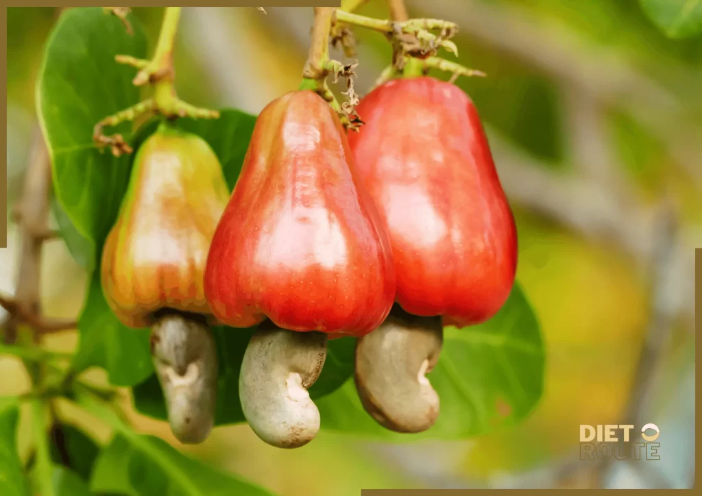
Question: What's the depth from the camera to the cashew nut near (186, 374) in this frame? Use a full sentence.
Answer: From the viewpoint of this photo, the cashew nut near (186, 374) is 34.5 cm away.

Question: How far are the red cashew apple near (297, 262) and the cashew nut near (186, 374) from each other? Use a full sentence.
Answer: The actual distance between the red cashew apple near (297, 262) and the cashew nut near (186, 374) is close to 7.1 cm.

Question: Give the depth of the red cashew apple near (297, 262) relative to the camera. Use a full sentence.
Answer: The camera is separated from the red cashew apple near (297, 262) by 29.6 cm.

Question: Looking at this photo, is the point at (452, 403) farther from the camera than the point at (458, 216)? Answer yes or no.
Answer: yes

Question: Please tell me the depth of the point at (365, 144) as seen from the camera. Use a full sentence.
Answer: The image puts the point at (365, 144) at a depth of 33.6 cm.

